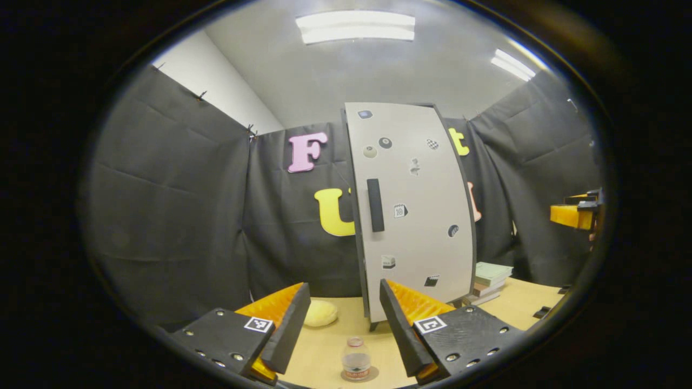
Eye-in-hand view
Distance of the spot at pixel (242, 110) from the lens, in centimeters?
145.0cm

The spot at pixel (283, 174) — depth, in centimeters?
105.2cm

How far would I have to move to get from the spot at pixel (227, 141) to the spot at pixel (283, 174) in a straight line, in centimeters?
47.8cm

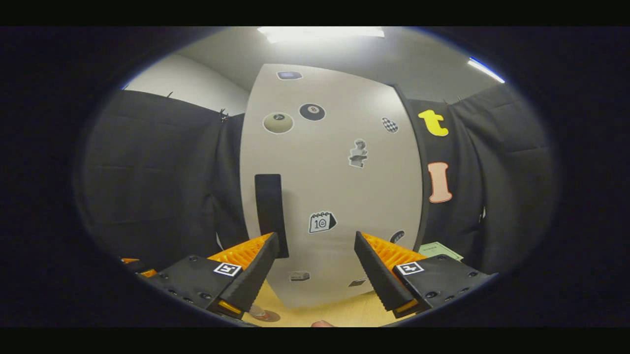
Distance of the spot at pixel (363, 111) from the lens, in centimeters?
27.3cm

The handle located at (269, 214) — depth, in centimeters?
18.1cm

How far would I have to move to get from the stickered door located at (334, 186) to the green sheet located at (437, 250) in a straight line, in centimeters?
79.3cm

